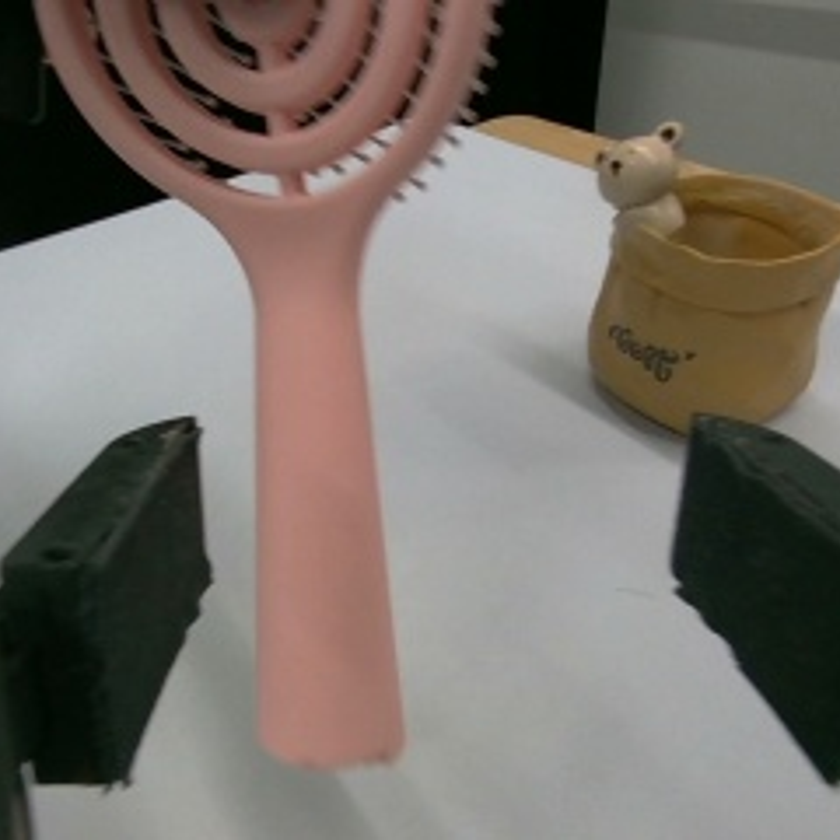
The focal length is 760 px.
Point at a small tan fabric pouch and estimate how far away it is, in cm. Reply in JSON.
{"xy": [715, 299], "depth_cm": 25.0}
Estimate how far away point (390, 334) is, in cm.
37.5
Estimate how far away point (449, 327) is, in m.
0.374
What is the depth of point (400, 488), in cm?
28.8
